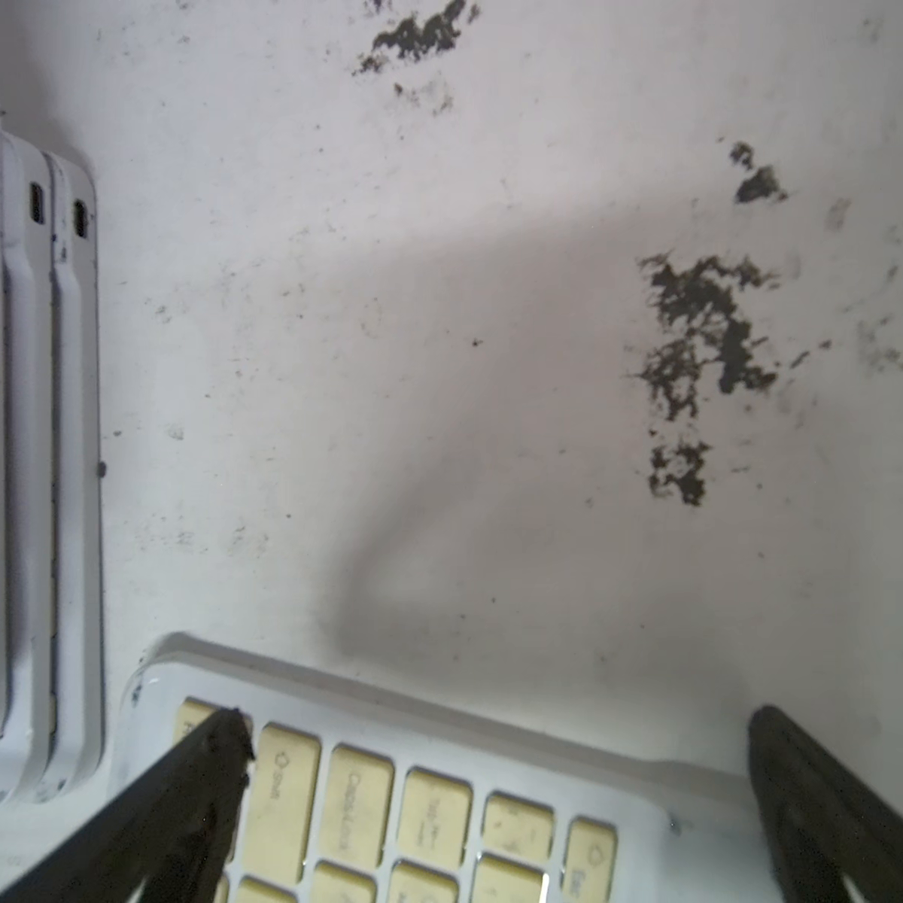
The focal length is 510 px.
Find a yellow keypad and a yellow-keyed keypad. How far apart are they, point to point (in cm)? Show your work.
Yellow keypad: pixel (435, 798), depth ≈ 10.8 cm
Yellow-keyed keypad: pixel (360, 776), depth ≈ 11.2 cm
Gap in the image plane ≈ 1.7 cm
Depth gap = 11.2 - 10.8 = 0.4 cm
Total distance = √(gap in the image plane² + depth gap²) = √(1.7² + 0.4²) = 1.7 cm
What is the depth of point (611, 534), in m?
0.10
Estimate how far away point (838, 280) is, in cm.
9.6
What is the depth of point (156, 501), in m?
0.12
